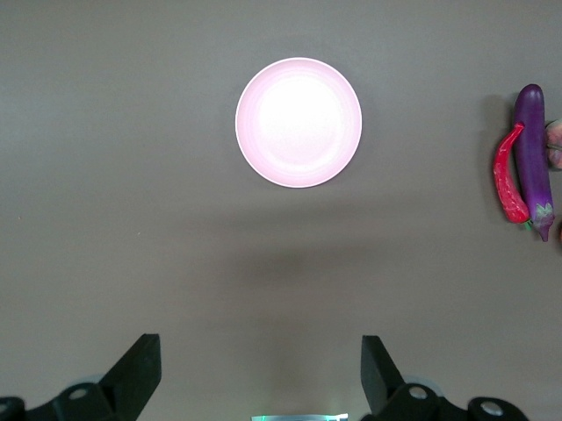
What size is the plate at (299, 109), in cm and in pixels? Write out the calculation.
Physical size ≈ 19.8 cm
Edges: (298, 57), (298, 187)
Apparent size = 187 - 57 = 130 px
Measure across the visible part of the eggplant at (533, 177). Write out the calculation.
Physical size ≈ 23.0 cm
Edges: (525, 87), (538, 232)
Apparent size = √((538 - 525)² + (232 - 87)²) = 146 px
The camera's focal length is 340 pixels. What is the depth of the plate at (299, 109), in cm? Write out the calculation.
Distance = focal length · physical size / apparent size = 340 · 19.8 / 130 = 51.8 cm
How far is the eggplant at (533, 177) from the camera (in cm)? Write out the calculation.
Distance = focal length · physical size / apparent size = 340 · 23.0 / 146 = 53.6 cm
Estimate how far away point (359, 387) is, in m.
0.657
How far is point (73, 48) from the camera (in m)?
0.545
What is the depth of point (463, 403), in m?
0.653
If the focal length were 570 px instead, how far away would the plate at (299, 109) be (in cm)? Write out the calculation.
Distance = focal length · physical size / apparent size = 570 · 19.8 / 130 = 86.8 cm
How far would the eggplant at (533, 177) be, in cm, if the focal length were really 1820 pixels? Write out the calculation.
Distance = focal length · physical size / apparent size = 1820 · 23.0 / 146 = 286.7 cm
